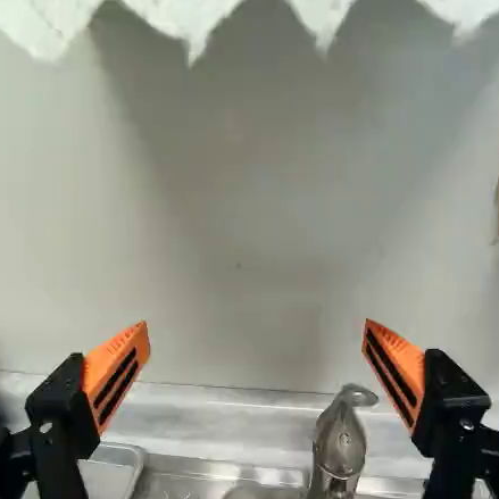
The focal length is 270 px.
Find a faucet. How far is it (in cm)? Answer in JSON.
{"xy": [340, 441], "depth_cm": 23.4}
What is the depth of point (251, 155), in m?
0.233
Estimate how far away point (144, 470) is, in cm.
38.8
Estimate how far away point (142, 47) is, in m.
0.204
